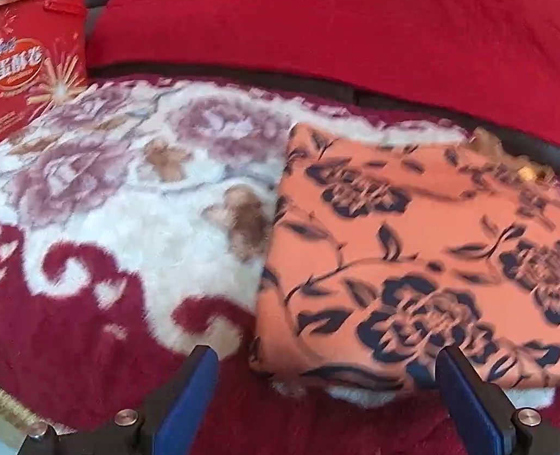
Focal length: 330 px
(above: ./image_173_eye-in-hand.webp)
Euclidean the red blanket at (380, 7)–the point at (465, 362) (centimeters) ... 56.8
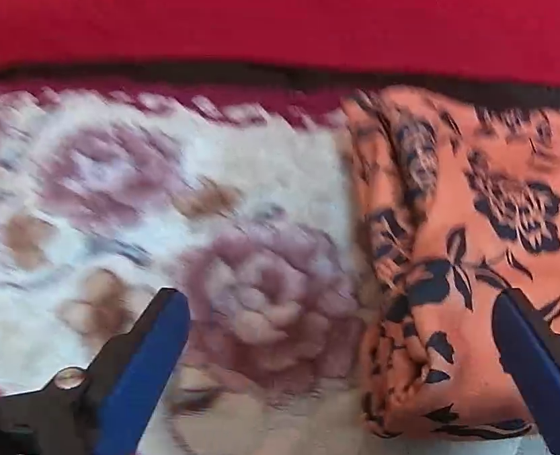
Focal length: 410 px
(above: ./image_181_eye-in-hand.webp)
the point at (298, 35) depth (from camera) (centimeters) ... 45.4
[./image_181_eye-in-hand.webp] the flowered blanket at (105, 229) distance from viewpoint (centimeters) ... 31.1
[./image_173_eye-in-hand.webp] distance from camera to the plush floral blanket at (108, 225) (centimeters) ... 21.0
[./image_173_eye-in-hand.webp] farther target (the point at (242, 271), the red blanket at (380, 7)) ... red blanket at (380, 7)
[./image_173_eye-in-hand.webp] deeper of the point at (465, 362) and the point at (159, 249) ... point at (159, 249)
